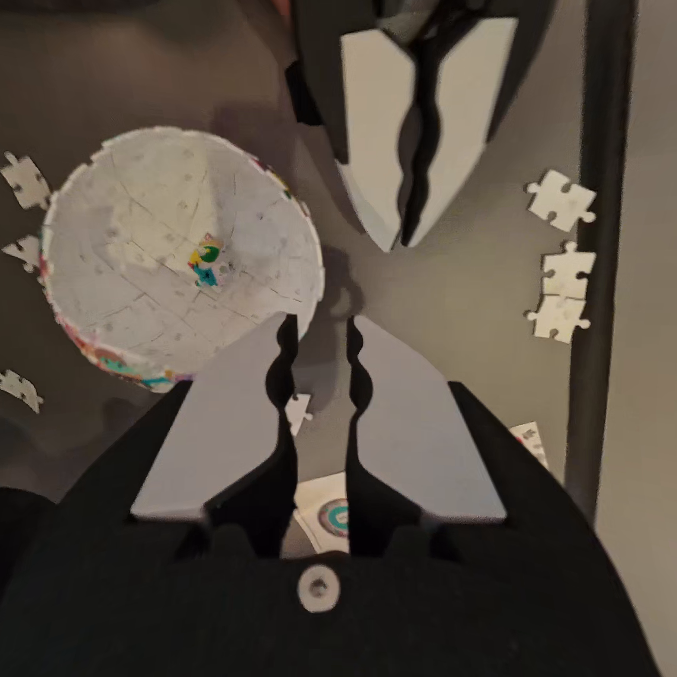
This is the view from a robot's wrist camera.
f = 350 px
Q1. Range to the spot at column 472, row 429, in m?
A1. ~0.081 m.

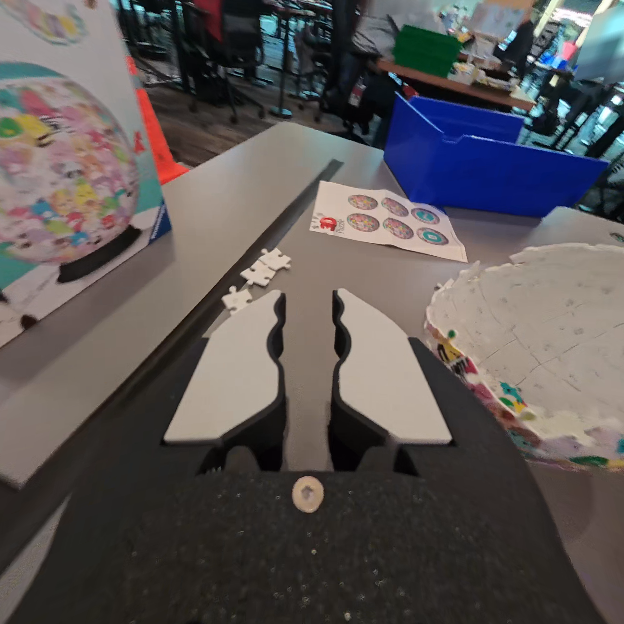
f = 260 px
Q2. Range to the spot at column 92, row 161, in m?
A2. ~0.189 m.

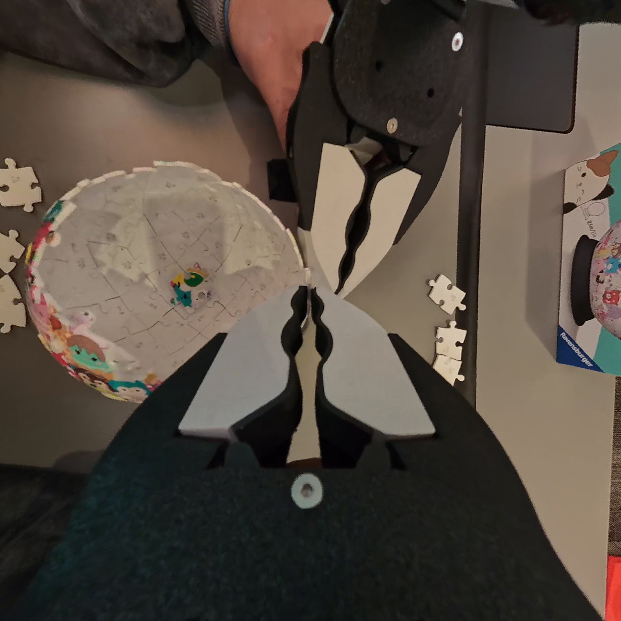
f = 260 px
Q3. Range to the spot at column 513, row 214, in m?
A3. ~0.252 m.

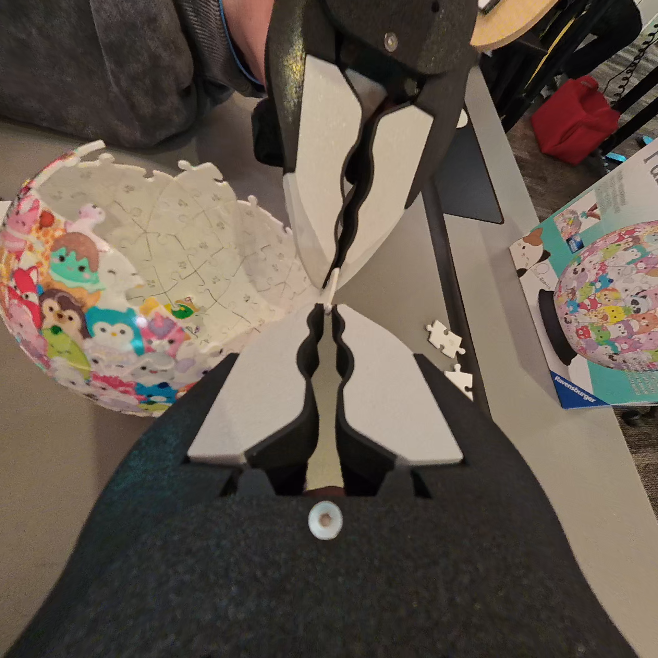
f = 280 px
Q4. Range to the spot at column 193, row 391, in m?
A4. ~0.079 m.

